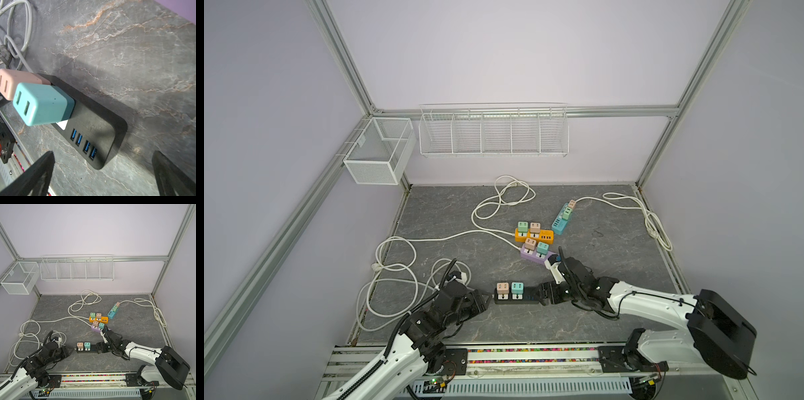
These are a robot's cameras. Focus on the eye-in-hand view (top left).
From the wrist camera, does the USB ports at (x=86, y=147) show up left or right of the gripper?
left
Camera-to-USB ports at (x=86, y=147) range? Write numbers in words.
twelve centimetres
